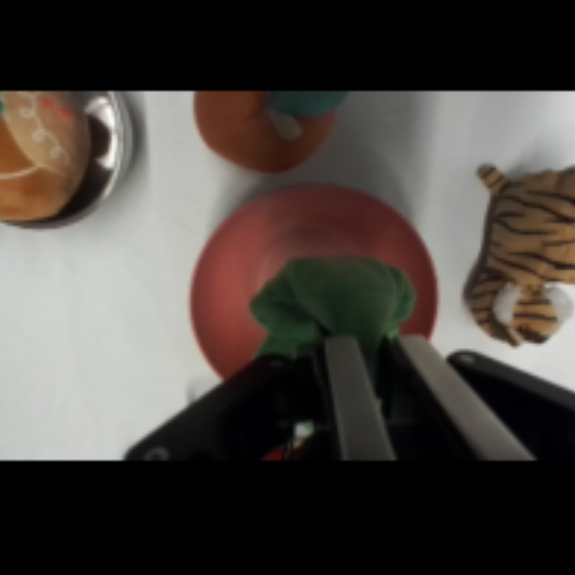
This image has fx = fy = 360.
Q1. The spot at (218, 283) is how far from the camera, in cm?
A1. approximately 27.3 centimeters

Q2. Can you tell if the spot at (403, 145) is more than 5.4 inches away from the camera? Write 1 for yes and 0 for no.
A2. 1

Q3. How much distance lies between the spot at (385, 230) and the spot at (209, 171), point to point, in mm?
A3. approximately 144 millimeters

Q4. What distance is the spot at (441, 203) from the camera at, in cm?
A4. approximately 29.0 centimeters

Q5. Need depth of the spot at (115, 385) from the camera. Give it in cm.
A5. approximately 33.9 centimeters

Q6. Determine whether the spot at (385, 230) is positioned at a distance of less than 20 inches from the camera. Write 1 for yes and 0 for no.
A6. 1

